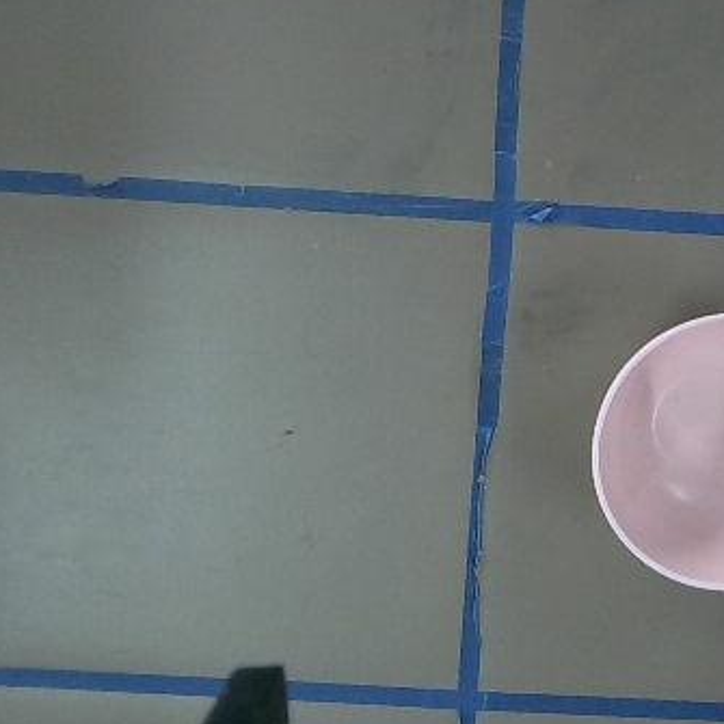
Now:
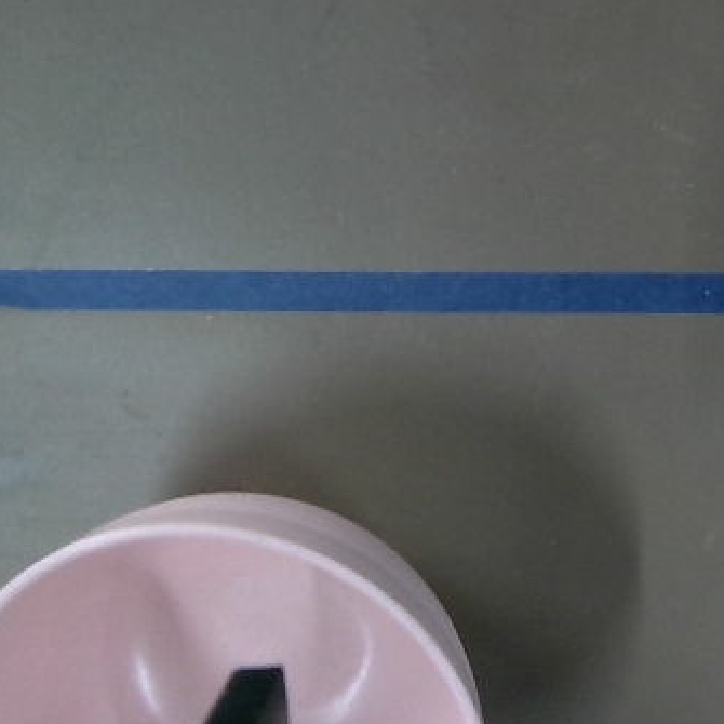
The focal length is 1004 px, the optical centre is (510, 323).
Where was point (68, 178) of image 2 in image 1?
[633, 158]
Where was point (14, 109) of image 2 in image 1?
[611, 120]
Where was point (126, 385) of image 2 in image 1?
[642, 273]
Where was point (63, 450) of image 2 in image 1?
[599, 309]
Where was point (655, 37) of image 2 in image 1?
out of view
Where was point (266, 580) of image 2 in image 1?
[704, 389]
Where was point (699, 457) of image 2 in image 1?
out of view
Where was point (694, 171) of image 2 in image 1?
out of view
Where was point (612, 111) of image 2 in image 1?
out of view
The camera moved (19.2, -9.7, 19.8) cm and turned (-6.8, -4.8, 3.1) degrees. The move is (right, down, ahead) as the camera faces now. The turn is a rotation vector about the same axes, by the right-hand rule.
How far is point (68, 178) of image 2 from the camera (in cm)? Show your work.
Match in image 1: (633, 158)
Lens distortion: small
Without the rotation = (633, 158) rotated by (6.8, 4.8, -3.1) degrees = (711, 20)
Shift in x = 711 - 68 = 643 px
Pixels from centre = 711 - 510 = 201 px
Depth = (focal length × move right - pixels from centre × move ahead) / shift = (1004 × 19.2 - 201 × 19.8) / 643 = (19276.8 - 3979.8) / 643 = 15297 / 643 = 23.8 cm
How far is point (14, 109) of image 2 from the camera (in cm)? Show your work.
Match in image 1: (611, 120)
Lens distortion: small
Without the rotation = (611, 120) rotated by (6.8, 4.8, -3.1) degrees = (687, -19)
Shift in x = 687 - 14 = 673 px
Pixels from centre = 687 - 510 = 177 px
Depth = (focal length × move right - pixels from centre × move ahead) / shift = (1004 × 19.2 - 177 × 19.8) / 673 = (19276.8 - 3504.6) / 673 = 15772.2 / 673 = 23.4 cm
